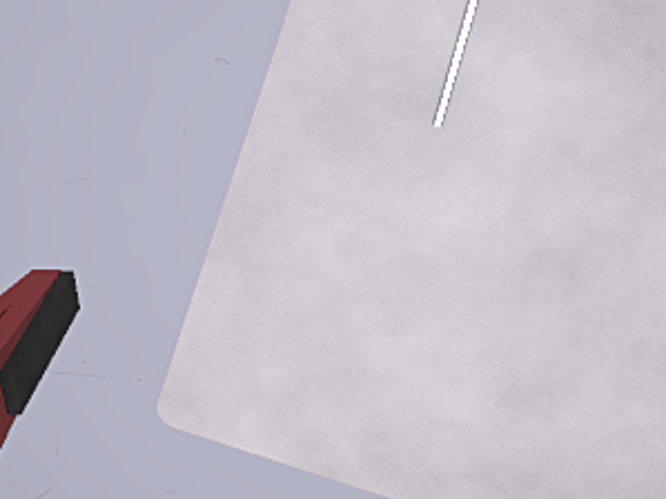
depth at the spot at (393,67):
399 millimetres.
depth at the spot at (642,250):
424 millimetres.
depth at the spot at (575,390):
461 millimetres.
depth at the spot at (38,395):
498 millimetres.
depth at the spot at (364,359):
467 millimetres.
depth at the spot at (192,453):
504 millimetres.
